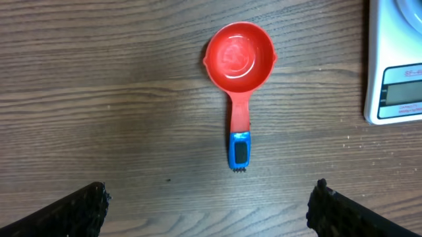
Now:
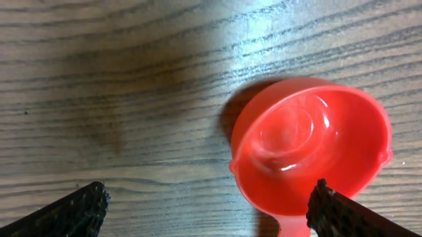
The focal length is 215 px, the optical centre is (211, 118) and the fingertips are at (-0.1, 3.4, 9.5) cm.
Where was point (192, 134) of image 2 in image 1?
[188, 62]
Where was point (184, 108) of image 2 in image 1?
[182, 47]
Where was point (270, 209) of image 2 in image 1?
[226, 89]
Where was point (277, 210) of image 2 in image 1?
[230, 90]
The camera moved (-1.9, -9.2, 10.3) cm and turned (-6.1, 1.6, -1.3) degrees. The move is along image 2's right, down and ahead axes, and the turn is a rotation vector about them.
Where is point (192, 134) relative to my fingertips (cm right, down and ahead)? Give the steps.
Match in image 1: (188, 62)
Lens distortion: small
Corrected for the turn = (188, 62) rotated by (6.1, -1.6, 1.3) degrees = (183, 36)
Disparity in y = 36 - 134 = -98 px
Pixels from centre = 36 - 118 = -82 px
Depth = (focal length · move down - pixels from centre · move ahead) / disparity = (215 · (-9.2) - (-82) · 10.3) / (-98) = (-1978 - (-844.6)) / (-98) = -1133.4 / (-98) = 11.6 cm
Right of the camera = (x - centre x) · depth / focal length = (192 - 211) · 11.6 / 215 = -1.0 cm
Down from the camera = (y - centre y) · depth / focal length = (134 - 118) · 11.6 / 215 = 0.9 cm
Offset = (right, down, depth) - fingertips = (-1.0, 0.9, 11.6) - (-0.1, 3.4, 9.5) = (-0.9, -2.5, 2.1) cm
Would the fingertips close on that exact spot? no
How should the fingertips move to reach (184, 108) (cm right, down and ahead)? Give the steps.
Match in image 1: (182, 47)
Lens distortion: small
Corrected for the turn = (182, 47) rotated by (6.1, -1.6, 1.3) degrees = (176, 19)
Disparity in y = 19 - 108 = -89 px
Pixels from centre = 19 - 118 = -99 px
Depth = (focal length · move down - pixels from centre · move ahead) / disparity = (215 · (-9.2) - (-99) · 10.3) / (-89) = (-1978 - (-1019.7)) / (-89) = -958.3 / (-89) = 10.8 cm
Right of the camera = (x - centre x) · depth / focal length = (184 - 211) · 10.8 / 215 = -1.4 cm
Down from the camera = (y - centre y) · depth / focal length = (108 - 118) · 10.8 / 215 = -0.5 cm
Offset = (right, down, depth) - fingertips = (-1.4, -0.5, 10.8) - (-0.1, 3.4, 9.5) = (-1.3, -3.9, 1.3) cm
Would the fingertips close on that exact spot? no
